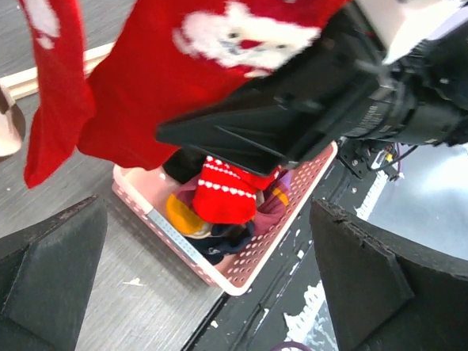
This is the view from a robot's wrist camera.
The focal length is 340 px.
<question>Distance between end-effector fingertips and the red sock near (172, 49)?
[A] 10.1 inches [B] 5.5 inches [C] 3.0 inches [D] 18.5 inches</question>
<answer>[C]</answer>
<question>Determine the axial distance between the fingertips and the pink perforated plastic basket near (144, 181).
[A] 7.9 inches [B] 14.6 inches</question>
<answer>[A]</answer>
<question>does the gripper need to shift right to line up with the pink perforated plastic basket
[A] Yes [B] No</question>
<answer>[B]</answer>
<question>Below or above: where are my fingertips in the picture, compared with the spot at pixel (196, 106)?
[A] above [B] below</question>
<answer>[B]</answer>
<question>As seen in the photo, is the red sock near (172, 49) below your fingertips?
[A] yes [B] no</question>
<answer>[B]</answer>
